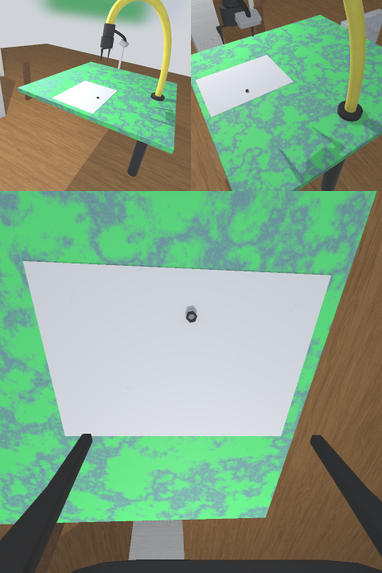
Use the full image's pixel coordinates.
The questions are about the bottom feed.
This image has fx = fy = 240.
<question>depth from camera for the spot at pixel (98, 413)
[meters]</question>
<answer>0.388 m</answer>
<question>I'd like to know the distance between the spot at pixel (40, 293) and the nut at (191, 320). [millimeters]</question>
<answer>191 mm</answer>
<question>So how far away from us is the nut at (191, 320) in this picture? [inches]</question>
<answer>12.7 in</answer>
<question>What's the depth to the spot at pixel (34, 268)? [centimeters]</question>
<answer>28.2 cm</answer>
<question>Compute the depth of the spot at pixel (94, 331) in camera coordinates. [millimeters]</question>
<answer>324 mm</answer>
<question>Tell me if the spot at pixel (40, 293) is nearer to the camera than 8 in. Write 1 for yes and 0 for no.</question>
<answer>0</answer>
